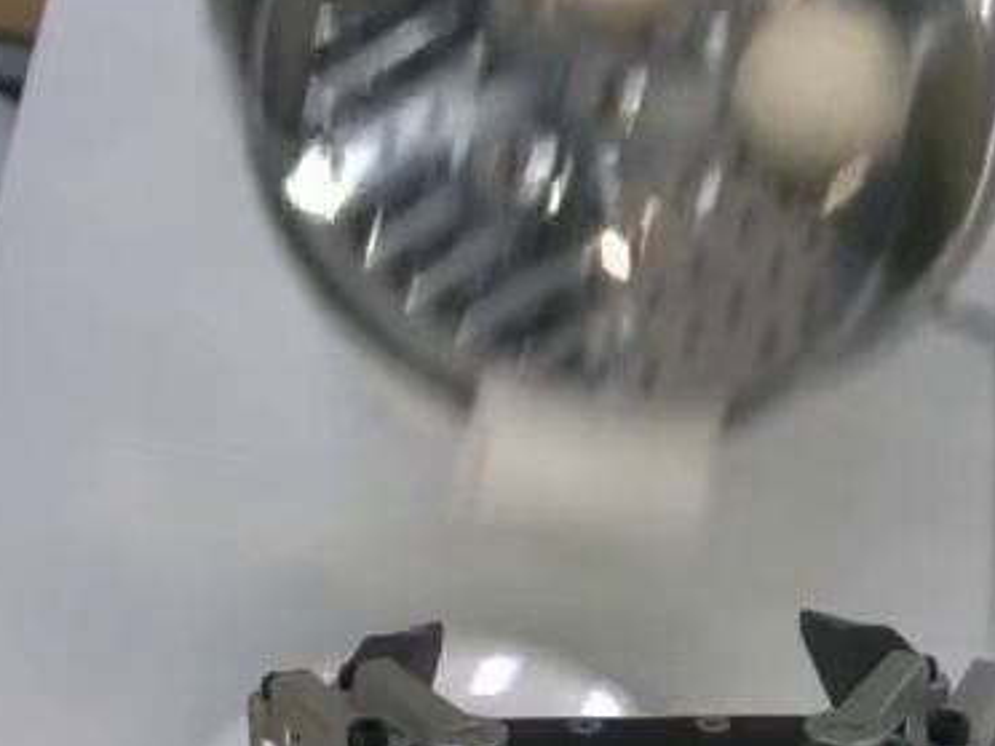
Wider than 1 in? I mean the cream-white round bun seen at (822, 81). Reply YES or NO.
YES
